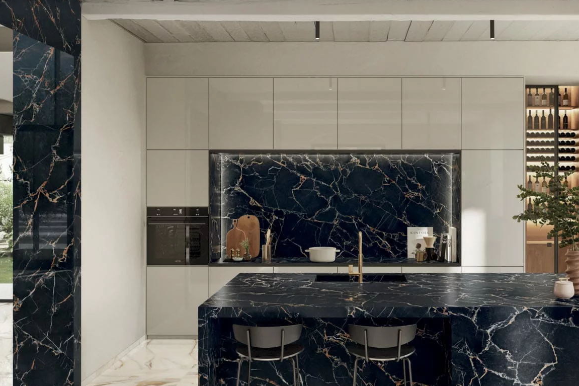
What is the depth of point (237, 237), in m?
5.648
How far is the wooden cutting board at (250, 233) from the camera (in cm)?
570.3
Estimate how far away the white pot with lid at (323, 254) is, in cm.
552.3
